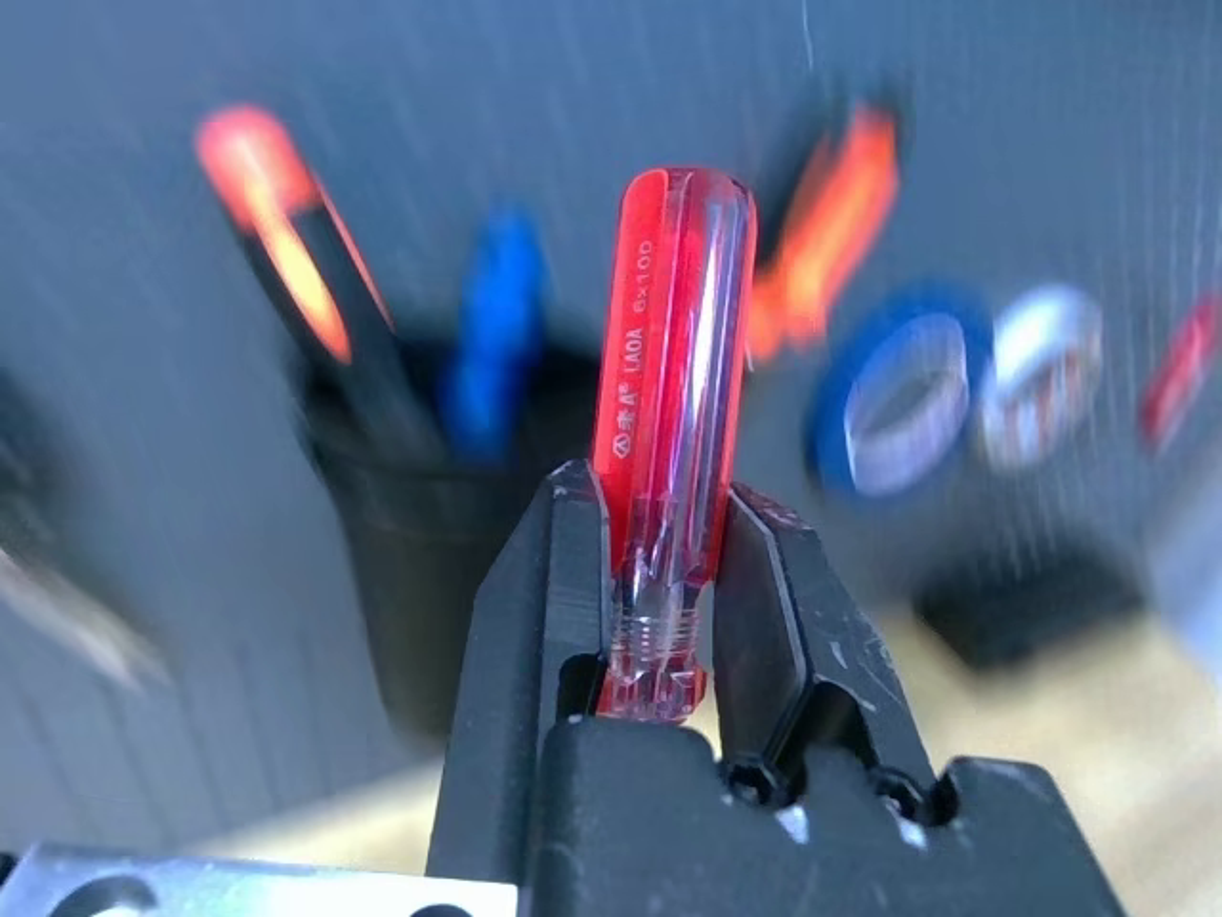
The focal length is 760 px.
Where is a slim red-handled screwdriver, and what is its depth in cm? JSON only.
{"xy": [669, 383], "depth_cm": 11.9}
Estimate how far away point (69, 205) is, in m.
0.193
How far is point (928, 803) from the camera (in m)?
0.068
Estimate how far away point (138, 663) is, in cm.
27.6
